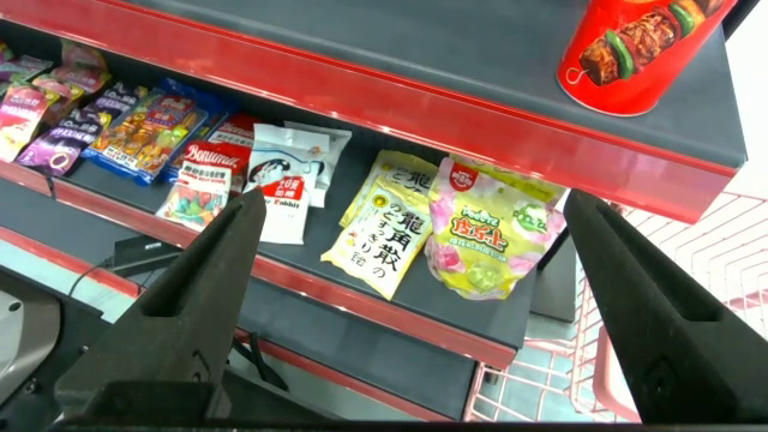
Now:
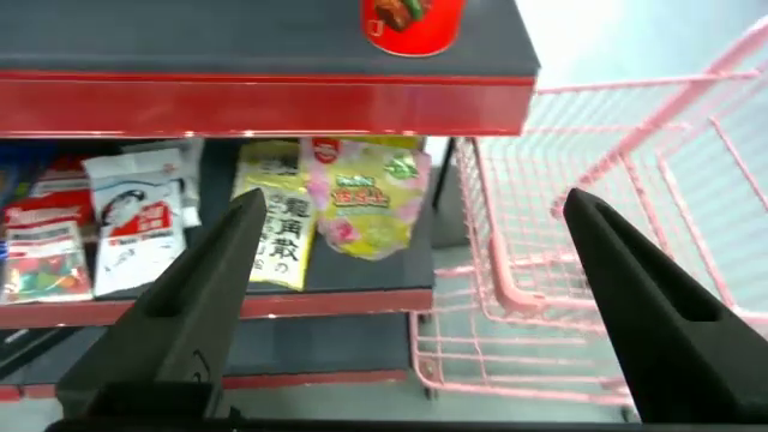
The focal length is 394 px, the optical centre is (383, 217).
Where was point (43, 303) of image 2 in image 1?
[185, 227]
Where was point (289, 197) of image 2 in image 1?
[408, 210]
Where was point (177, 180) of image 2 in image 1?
[318, 163]
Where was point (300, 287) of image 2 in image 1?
[389, 296]
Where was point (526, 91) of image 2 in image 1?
[721, 181]
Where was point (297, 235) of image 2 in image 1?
[403, 248]
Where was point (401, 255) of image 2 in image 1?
[496, 304]
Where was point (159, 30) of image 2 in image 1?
[374, 32]
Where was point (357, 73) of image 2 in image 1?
[540, 114]
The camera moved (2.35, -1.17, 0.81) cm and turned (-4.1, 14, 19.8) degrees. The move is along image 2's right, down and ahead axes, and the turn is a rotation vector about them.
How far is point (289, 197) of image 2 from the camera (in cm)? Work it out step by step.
In image 1: (408, 210)
Lens distortion: small
Corrected for the turn = (408, 210) rotated by (4.1, -14, -19.8) degrees = (304, 190)
Parallax in x = 304 - 289 = 15 px
Pixels from centre = 304 - 383 = -79 px
Depth = (focal length * move right - pixels from centre * move ahead) / parallax = (394 * 2.35 - (-79) * 0.81) / 15 = (925.9 - (-63.99)) / 15 = 989.89 / 15 = 66.0 cm
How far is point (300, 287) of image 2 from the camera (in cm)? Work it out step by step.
In image 1: (389, 296)
Lens distortion: small
Corrected for the turn = (389, 296) rotated by (4.1, -14, -19.8) degrees = (316, 279)
Parallax in x = 316 - 300 = 16 px
Pixels from centre = 316 - 383 = -67 px
Depth = (focal length * move right - pixels from centre * move ahead) / parallax = (394 * 2.35 - (-67) * 0.81) / 16 = (925.9 - (-54.27)) / 16 = 980.17 / 16 = 61.3 cm
